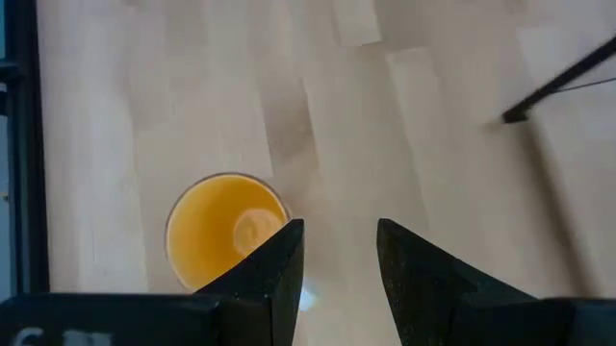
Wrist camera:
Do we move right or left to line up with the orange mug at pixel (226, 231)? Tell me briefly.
Relative to my fingers, the orange mug at pixel (226, 231) is on my left.
